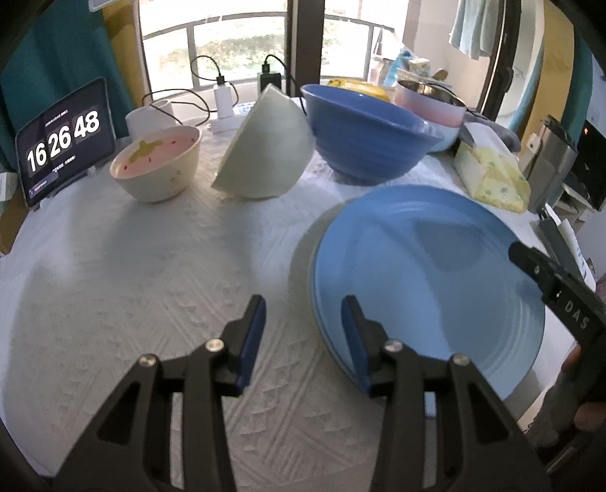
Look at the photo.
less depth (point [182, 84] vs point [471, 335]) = point [471, 335]
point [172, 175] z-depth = 8 inches
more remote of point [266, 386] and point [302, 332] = point [302, 332]
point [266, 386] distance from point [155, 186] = 8 inches
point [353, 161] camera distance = 8 inches
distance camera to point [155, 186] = 8 inches
